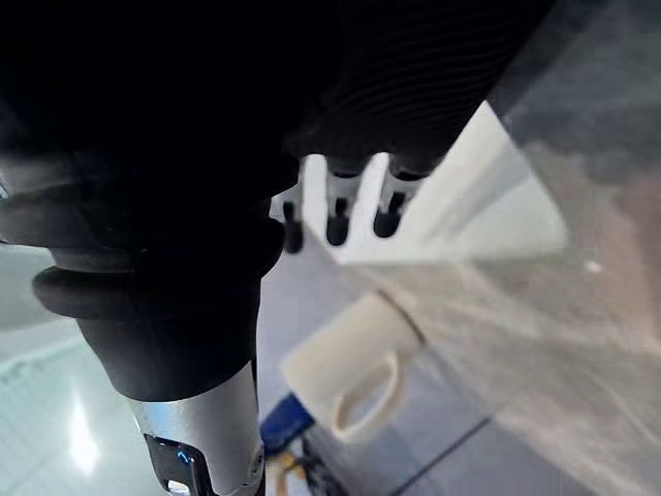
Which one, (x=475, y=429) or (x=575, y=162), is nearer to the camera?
(x=575, y=162)

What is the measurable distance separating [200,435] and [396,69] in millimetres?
89

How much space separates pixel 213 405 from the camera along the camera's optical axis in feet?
0.226

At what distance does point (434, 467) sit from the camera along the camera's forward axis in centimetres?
52.9

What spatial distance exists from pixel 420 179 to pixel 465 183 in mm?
89

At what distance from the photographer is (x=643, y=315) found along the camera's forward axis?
0.164 m

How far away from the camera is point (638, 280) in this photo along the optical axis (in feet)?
0.503

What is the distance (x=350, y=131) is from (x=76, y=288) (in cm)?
6.9

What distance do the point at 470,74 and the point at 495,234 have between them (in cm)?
15.6

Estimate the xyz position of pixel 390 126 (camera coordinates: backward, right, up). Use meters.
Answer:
(-0.081, 0.017, 0.035)

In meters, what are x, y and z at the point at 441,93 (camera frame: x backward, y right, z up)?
(-0.071, 0.027, 0.038)

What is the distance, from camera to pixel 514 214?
0.587ft

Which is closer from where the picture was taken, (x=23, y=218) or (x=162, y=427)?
(x=23, y=218)

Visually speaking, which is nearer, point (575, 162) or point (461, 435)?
point (575, 162)

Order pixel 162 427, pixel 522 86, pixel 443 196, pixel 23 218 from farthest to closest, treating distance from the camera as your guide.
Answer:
pixel 443 196 → pixel 522 86 → pixel 162 427 → pixel 23 218

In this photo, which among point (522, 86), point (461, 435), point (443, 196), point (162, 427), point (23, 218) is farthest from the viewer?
point (461, 435)

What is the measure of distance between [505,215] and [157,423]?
0.195m

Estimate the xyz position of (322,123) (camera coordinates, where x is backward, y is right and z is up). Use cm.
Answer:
(-7.6, 0.0, 3.3)

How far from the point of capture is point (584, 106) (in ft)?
0.372

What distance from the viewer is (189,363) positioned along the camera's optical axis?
0.204ft

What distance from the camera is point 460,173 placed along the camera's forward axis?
189 mm

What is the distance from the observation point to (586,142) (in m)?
0.122

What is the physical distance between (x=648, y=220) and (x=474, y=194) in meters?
0.078
